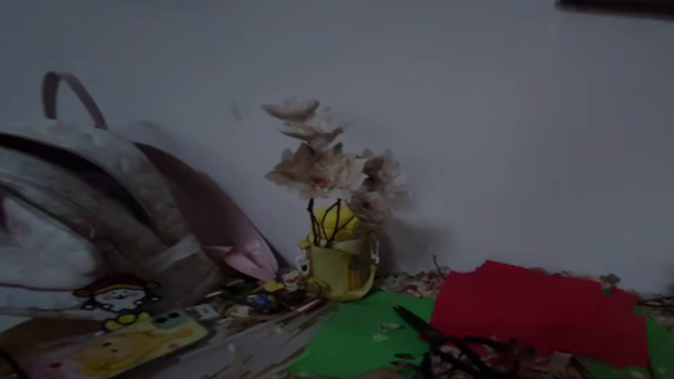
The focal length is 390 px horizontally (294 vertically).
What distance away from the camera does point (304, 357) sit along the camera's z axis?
18.74 inches

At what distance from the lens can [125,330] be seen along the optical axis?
543mm

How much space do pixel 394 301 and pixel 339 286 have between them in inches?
3.49

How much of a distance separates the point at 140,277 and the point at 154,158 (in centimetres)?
25.8

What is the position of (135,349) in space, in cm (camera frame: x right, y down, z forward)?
(-22.3, 24.8, 50.7)

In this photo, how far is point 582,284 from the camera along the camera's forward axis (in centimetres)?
49.7

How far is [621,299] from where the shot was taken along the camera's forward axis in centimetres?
46.0

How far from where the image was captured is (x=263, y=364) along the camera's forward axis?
470 millimetres

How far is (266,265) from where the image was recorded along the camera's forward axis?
721mm

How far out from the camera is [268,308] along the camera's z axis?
584 millimetres

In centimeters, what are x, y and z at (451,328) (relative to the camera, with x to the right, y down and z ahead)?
(14.6, 24.7, 47.8)

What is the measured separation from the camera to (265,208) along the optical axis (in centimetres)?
71.9

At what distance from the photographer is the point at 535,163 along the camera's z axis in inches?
23.02

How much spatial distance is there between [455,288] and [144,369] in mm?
385

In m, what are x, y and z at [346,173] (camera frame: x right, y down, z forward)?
(0.011, -0.019, 0.386)

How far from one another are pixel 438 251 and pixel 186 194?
409 millimetres
